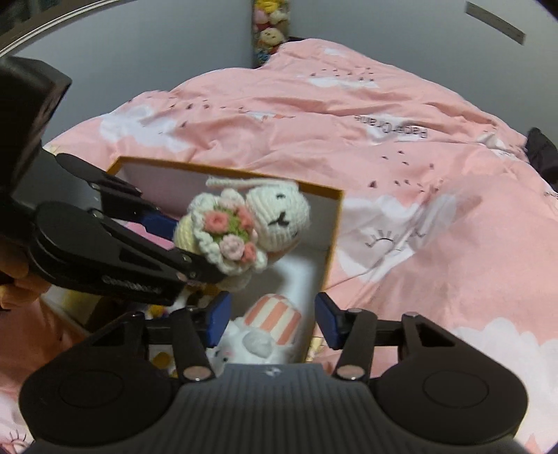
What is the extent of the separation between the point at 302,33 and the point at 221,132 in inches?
65.78

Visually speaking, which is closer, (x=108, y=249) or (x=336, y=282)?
(x=108, y=249)

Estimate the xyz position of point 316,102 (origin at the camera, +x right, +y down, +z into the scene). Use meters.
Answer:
(0.087, -0.298, 0.528)

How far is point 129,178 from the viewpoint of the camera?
325mm

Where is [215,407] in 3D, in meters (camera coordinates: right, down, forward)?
(-0.012, 0.034, 0.042)

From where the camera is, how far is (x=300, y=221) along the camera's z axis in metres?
0.21

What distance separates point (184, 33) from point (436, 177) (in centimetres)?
149.5

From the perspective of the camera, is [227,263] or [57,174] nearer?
[57,174]

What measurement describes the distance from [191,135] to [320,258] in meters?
0.32

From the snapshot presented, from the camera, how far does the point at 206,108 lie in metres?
0.46

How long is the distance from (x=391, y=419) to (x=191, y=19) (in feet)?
5.62

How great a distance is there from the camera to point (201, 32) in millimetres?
1173

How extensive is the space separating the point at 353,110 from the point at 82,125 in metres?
0.56

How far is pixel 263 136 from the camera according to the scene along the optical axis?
0.41 m

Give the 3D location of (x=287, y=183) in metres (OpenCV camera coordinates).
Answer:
(0.009, -0.043, 0.216)

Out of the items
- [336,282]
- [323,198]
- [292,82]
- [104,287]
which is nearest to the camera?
[104,287]

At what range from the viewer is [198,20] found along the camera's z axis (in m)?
1.09

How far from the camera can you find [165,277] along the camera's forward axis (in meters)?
0.12

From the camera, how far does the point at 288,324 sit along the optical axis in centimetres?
22.9

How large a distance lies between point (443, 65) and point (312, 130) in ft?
4.77

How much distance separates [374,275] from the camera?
312mm

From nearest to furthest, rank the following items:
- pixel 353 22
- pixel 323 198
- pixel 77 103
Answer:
1. pixel 323 198
2. pixel 77 103
3. pixel 353 22

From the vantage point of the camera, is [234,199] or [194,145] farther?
[194,145]
